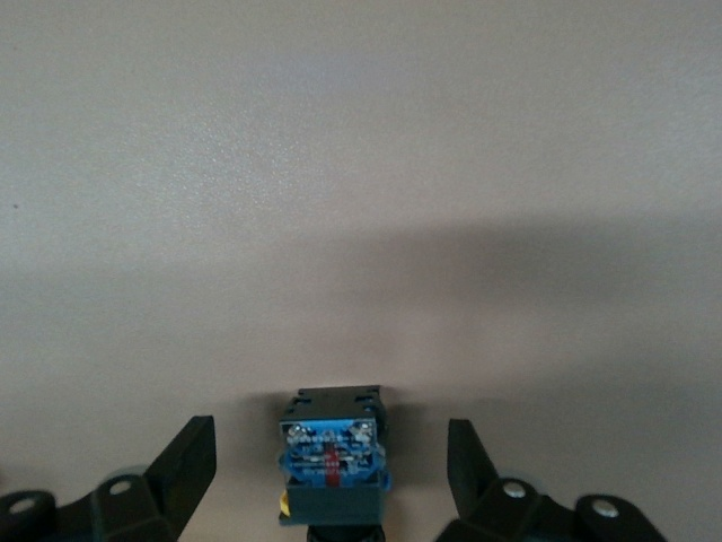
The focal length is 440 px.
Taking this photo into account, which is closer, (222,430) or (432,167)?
(432,167)

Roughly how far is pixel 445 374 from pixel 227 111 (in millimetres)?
128

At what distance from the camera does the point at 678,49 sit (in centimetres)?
14.4

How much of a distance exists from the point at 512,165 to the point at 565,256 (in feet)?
0.124

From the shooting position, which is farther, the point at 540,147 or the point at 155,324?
the point at 155,324

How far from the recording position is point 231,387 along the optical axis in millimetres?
174

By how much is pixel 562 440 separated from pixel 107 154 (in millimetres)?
206

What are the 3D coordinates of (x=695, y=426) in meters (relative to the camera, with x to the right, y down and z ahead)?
(0.122, 0.056, 0.159)

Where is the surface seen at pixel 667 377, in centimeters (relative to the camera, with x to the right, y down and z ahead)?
(11.1, 3.8, 15.7)

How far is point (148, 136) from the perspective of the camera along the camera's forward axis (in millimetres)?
165

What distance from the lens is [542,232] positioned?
156 millimetres

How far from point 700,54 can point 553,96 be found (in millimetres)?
48

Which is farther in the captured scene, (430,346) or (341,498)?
(430,346)

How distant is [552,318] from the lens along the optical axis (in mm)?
159

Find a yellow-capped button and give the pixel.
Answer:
(332, 459)

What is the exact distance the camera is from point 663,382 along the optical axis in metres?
0.158

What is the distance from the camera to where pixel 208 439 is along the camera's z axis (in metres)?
0.147

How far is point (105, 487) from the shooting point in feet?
0.349
